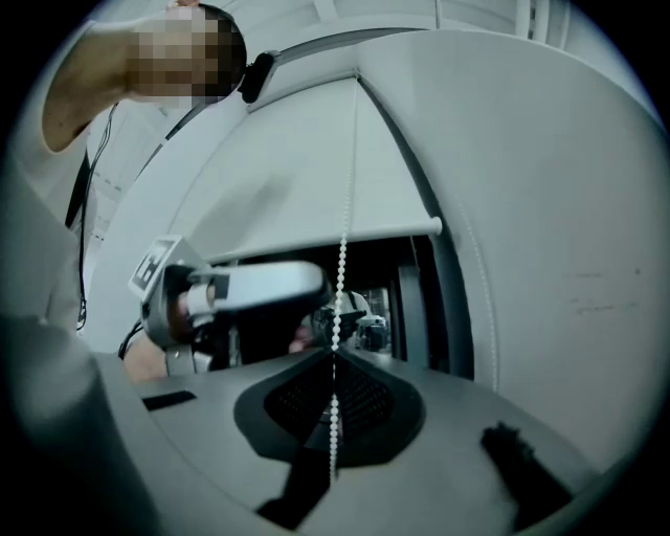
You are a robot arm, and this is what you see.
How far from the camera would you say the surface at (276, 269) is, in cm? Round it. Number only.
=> 11
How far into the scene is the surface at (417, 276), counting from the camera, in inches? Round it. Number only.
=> 9
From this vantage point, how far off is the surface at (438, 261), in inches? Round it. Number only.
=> 8
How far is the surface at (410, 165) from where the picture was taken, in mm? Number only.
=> 261
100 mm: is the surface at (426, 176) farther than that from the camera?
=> Yes.
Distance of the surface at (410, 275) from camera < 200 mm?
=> No.
